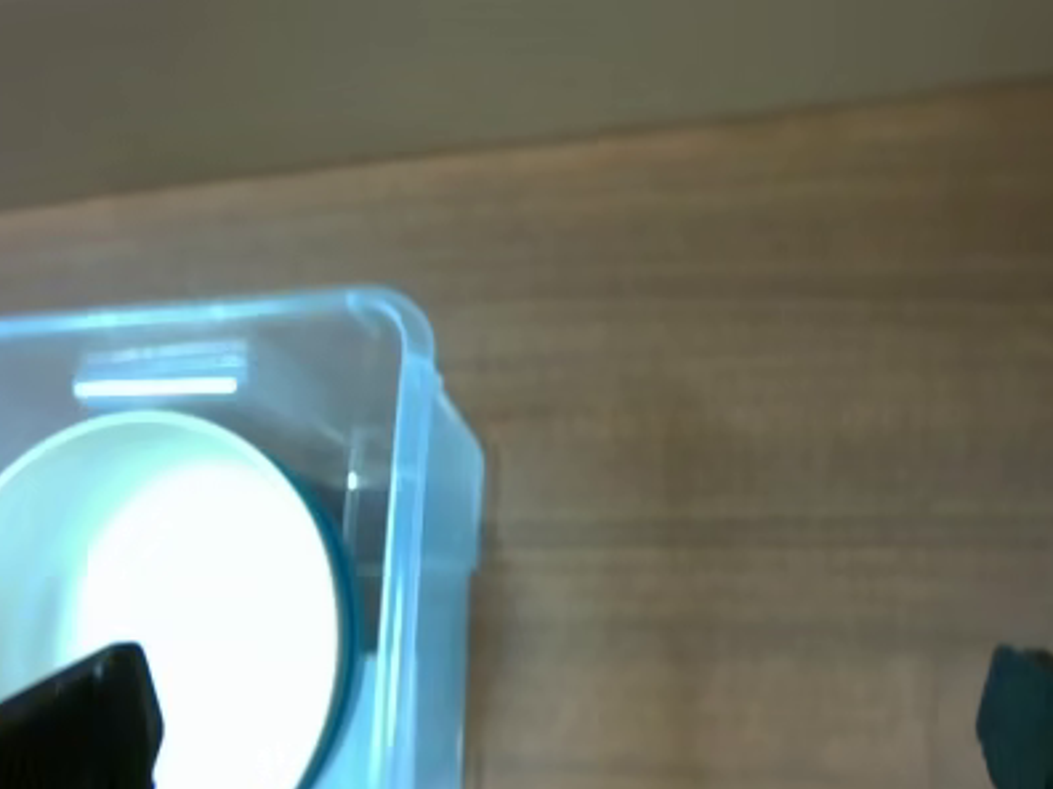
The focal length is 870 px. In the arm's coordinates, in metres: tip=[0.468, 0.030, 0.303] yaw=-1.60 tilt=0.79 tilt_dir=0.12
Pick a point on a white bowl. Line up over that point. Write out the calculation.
White bowl: at (120, 601)
Spot straight below the gripper: (693, 686)
Error right in the image ~ -0.264 m
Error up in the image ~ 0.033 m
Image right, in the arm's axes = (cos(yaw), sin(yaw)) = (cos(-1.60), sin(-1.60)) = (-0.029, -1.000)
Image up, in the arm's axes = (-sin(yaw), cos(yaw)) = (1.000, -0.029)
Move = error right * image right + error up * image up = -0.264 * (-0.029, -1.000) + 0.033 * (1.000, -0.029) = (0.041, 0.263) m
New position = tip + move = (0.468, 0.030) + (0.041, 0.263) = (0.509, 0.293) m
Distance to move = sqrt(0.041**2 + 0.263**2) = 0.266 m
Lined up before the move (within 0.02 m)? 0.266 >= 0.02, so no
